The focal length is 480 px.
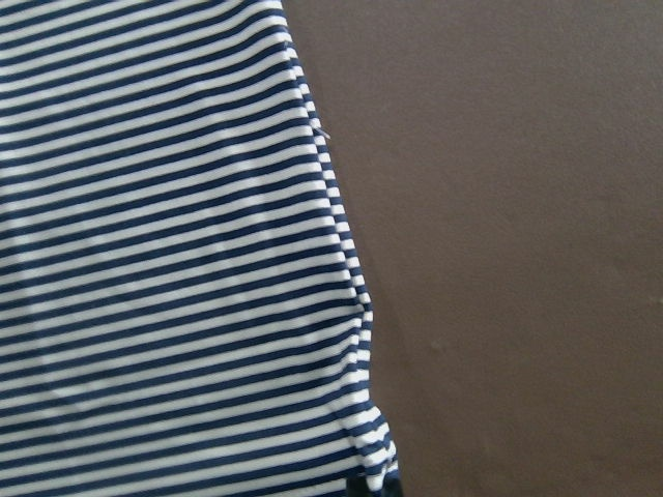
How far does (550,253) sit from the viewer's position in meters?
0.16

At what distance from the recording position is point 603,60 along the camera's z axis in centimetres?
16.3

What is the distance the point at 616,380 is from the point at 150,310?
0.16 metres

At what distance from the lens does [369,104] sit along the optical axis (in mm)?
167

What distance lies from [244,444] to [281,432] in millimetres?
13

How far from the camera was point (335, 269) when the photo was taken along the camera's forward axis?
0.534 feet

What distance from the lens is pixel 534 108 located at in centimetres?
16.4

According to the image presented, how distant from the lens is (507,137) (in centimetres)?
16.4

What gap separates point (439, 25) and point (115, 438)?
0.598 feet

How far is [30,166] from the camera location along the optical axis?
0.567 ft

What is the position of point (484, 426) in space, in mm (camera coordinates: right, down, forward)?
(51, 60, 161)

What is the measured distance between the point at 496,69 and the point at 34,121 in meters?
0.17

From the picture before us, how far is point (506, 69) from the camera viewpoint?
165mm

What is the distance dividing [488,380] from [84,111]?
0.559 feet

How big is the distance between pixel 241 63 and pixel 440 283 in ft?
0.34

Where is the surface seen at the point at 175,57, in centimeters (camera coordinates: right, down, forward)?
(-5.6, -6.8, 17.1)

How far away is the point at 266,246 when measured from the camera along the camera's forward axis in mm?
166

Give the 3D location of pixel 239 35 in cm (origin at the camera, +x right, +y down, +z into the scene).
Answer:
(-3.3, -7.5, 17.1)
